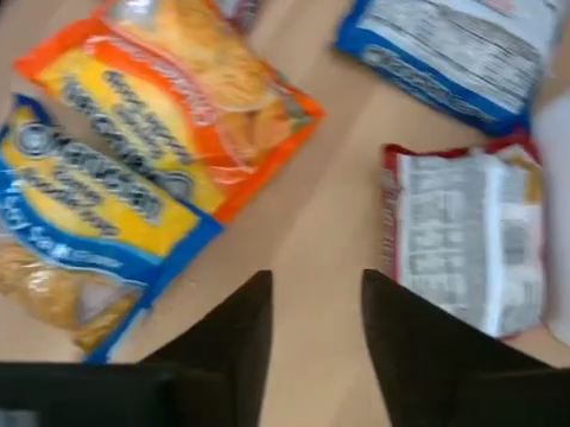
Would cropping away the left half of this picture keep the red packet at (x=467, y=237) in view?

Yes.

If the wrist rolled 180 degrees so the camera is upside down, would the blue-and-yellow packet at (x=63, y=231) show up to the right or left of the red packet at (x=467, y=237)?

Right.

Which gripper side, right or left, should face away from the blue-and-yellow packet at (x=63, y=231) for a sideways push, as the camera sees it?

Right.

